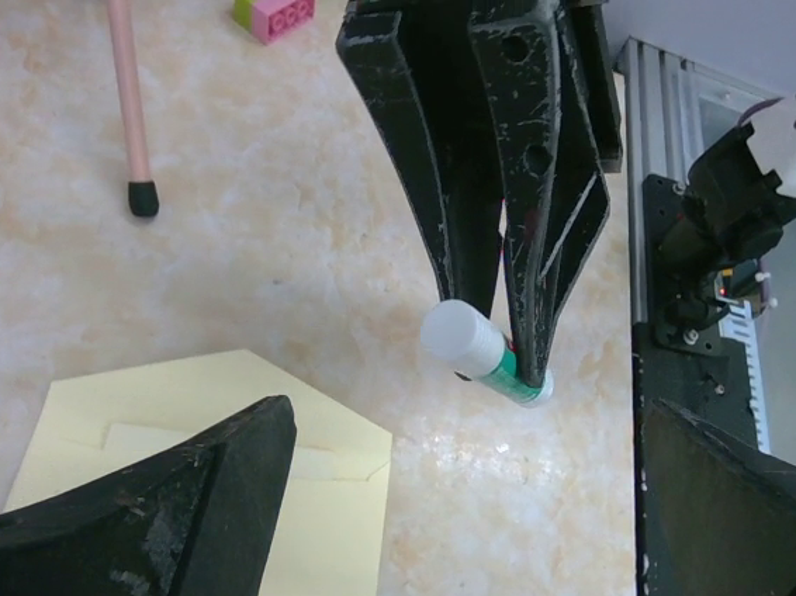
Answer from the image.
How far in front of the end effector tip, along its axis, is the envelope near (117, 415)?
12.8 cm

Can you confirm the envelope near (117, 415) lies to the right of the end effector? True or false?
false

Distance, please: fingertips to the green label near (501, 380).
6.1 cm

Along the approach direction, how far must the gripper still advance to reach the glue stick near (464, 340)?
3.4 cm

